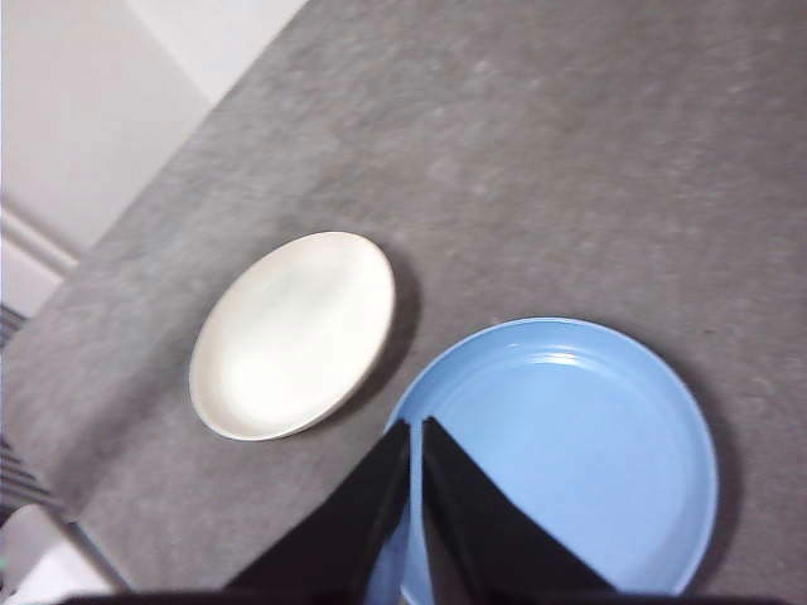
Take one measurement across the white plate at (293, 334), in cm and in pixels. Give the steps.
Actual size ≈ 19.9 cm
Edges: (218, 433), (369, 241)
Apparent size = √((369 − 218)² + (433 − 241)²) = 244 px
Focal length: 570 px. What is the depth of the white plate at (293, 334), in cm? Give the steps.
Depth = focal length × actual size ÷ apparent size = 570 × 19.9 ÷ 244 = 46.5 cm
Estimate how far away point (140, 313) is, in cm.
63.2
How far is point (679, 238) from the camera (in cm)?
40.0
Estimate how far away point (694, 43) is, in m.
0.497
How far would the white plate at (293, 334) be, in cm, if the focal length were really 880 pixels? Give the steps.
Depth = focal length × actual size ÷ apparent size = 880 × 19.9 ÷ 244 = 71.8 cm
